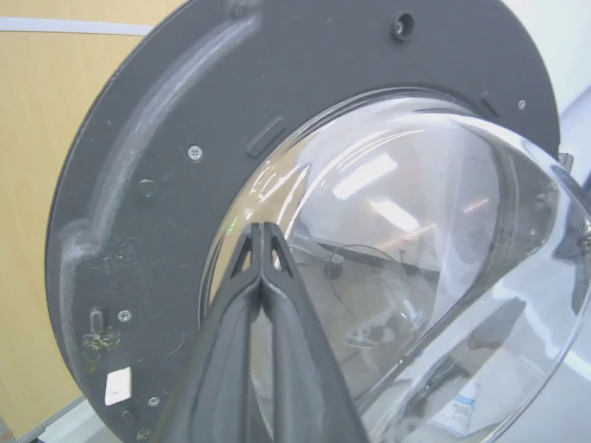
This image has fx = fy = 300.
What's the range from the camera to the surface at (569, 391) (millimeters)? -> The camera is 431 mm from the surface at (569, 391).
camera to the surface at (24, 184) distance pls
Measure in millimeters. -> Around 488 mm.
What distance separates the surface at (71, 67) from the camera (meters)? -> Somewhere near 0.473 m.
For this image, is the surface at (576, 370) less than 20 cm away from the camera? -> No
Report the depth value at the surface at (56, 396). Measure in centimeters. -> Somewhere near 60.0 cm.
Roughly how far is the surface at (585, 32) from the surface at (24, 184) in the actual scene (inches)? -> Just about 31.9 in.
